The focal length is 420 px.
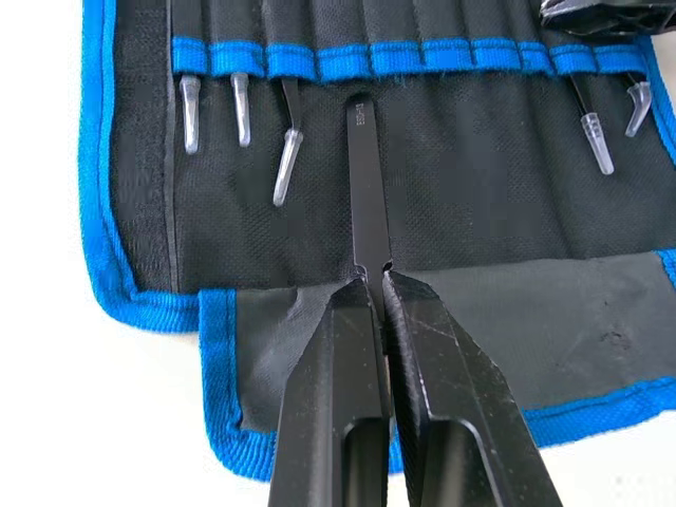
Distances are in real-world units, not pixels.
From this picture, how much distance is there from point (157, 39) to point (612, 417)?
0.186 metres

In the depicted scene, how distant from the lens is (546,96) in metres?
0.161

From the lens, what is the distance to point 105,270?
12.2 centimetres

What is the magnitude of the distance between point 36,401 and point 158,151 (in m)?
0.082

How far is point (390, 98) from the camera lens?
0.487ft

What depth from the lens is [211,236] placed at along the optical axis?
130mm

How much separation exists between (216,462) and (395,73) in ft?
0.457

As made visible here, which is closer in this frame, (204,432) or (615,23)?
(204,432)

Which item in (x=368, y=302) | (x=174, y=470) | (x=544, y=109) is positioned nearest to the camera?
(x=368, y=302)

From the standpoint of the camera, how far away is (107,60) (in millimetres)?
138

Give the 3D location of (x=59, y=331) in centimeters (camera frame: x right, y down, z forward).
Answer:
(-8.4, 2.4, 12.4)

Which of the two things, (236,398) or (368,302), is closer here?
(368,302)

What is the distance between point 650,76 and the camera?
0.170 m

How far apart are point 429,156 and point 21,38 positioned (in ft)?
0.480

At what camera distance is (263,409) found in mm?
118

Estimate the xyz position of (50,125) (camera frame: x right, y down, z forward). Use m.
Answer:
(-0.096, -0.042, 0.137)

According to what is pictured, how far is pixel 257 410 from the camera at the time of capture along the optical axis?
0.388 feet
